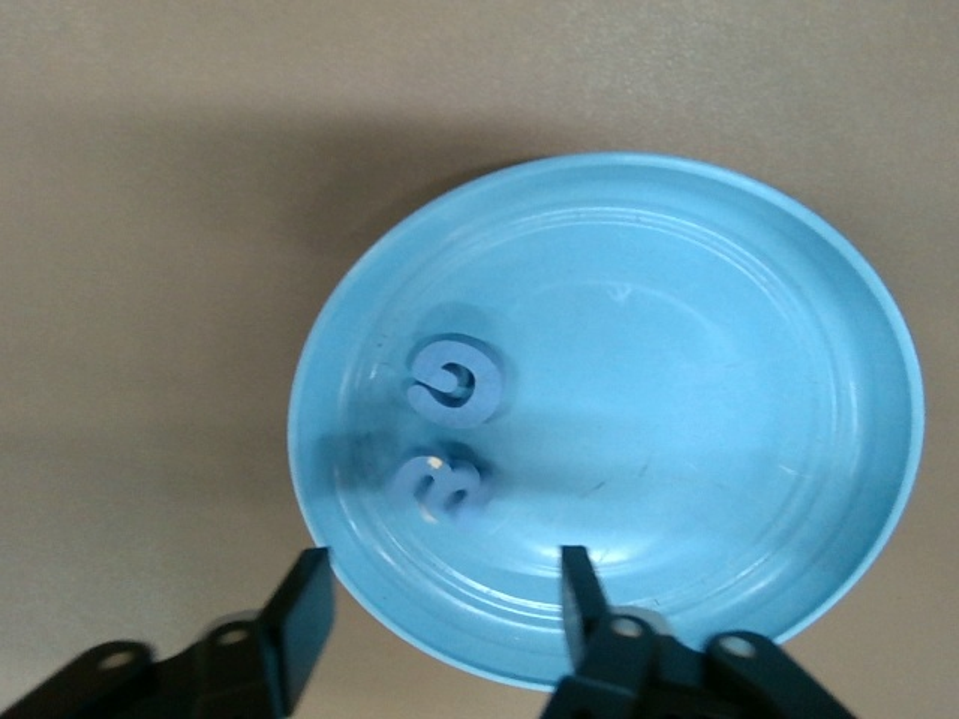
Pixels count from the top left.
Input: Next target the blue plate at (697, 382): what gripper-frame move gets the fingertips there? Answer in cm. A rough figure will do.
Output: Right by 8 cm, up by 5 cm, forward by 3 cm
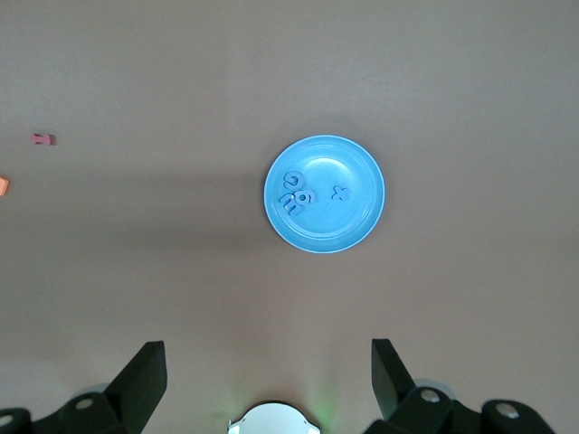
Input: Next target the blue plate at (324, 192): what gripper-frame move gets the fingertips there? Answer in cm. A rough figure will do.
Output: Right by 7 cm, up by 5 cm, forward by 44 cm
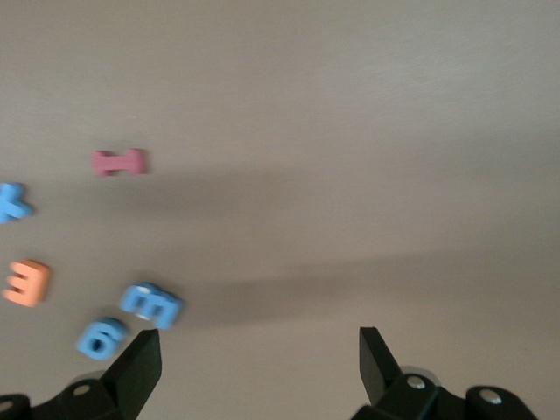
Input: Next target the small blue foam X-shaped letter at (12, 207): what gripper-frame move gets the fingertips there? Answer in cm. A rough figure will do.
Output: Left by 17 cm, up by 5 cm, forward by 7 cm
